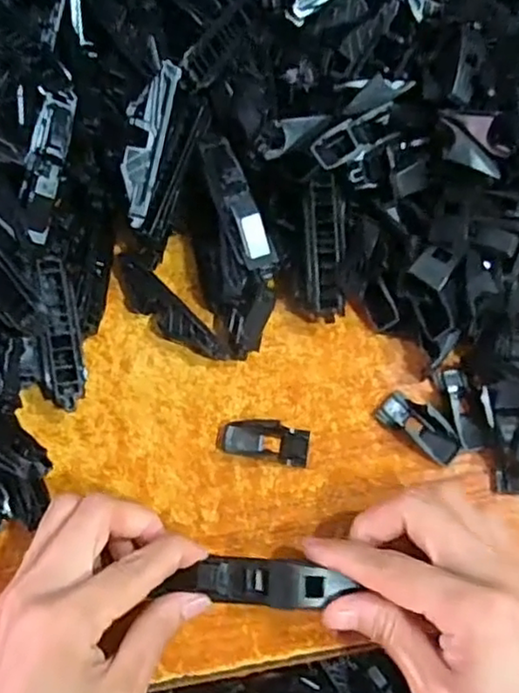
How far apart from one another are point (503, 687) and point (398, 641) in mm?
41

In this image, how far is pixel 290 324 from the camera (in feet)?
1.139

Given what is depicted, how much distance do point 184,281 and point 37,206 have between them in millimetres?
86

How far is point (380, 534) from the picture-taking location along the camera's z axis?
0.908 feet

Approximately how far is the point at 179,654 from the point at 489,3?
0.384 m

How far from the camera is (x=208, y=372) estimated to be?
13.29 inches

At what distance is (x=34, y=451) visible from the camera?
0.284 meters

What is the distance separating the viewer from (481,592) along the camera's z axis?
0.235 metres

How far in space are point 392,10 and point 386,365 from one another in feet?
0.644

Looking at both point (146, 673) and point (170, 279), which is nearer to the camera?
point (146, 673)

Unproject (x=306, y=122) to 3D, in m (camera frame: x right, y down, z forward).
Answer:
(0.024, -0.116, 0.333)

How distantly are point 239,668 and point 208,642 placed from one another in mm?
17

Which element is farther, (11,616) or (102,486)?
(102,486)

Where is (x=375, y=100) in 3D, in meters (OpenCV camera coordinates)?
(0.062, -0.132, 0.345)

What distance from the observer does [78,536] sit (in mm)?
263

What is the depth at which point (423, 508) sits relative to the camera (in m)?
0.268

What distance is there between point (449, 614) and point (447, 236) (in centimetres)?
17.4

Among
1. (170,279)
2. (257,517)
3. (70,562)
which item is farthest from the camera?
(170,279)

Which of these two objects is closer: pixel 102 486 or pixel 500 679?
pixel 500 679

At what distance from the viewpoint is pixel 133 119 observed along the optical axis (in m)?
0.320

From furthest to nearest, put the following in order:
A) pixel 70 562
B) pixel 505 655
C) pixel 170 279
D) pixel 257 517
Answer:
pixel 170 279
pixel 257 517
pixel 70 562
pixel 505 655

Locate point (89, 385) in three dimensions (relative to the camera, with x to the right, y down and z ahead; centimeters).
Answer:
(-8.8, 2.0, 33.3)

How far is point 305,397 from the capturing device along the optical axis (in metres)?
0.332
